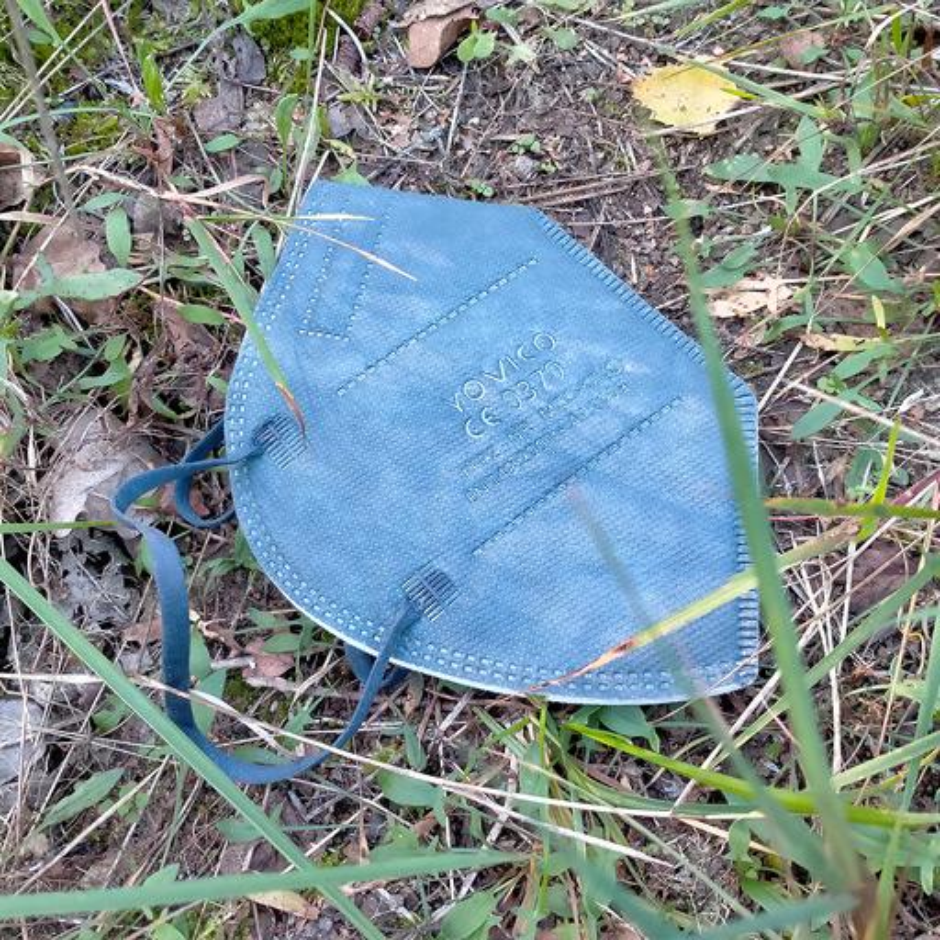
What's the overall length of the yellow leaf at (685, 96)? Measure in millimetres. 28
Can you estimate how wide the yellow leaf at (685, 96) actually is? Measure in millimetres. 18
farther from camera: the green grass blade at (702, 606) or the dead leaf at (94, 467)? dead leaf
Estimate the camera's range to the yellow leaf at (685, 96). Measure in millimetres. 311
